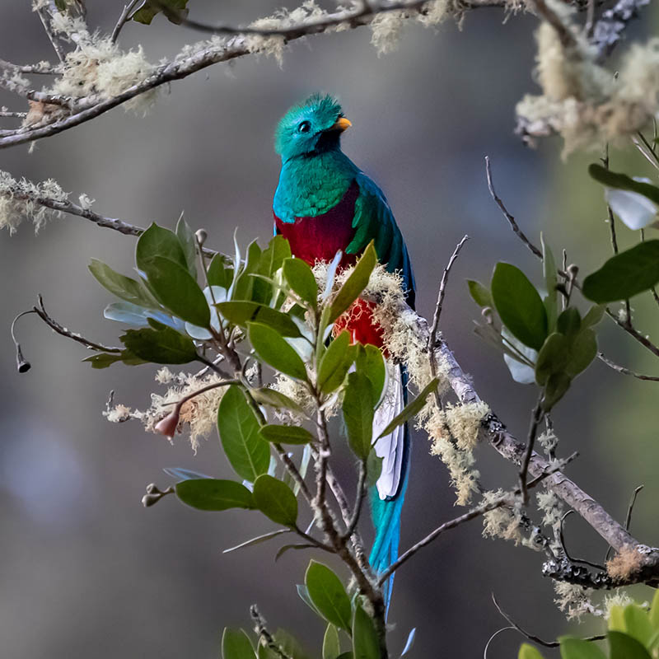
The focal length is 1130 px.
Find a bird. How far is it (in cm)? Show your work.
Position in the image: (347, 228)
Opposite edges: (310, 96), (388, 607)
Size in pixels = √((388 − 310)² + (607 − 96)²) = 517 px
True size ≈ 47.0 cm
Distance = focal length × true size / size in pixels = 1130 × 47.0 / 517 = 102.7 cm
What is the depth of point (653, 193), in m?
0.55
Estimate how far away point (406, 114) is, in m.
1.06
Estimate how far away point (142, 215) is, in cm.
110.5
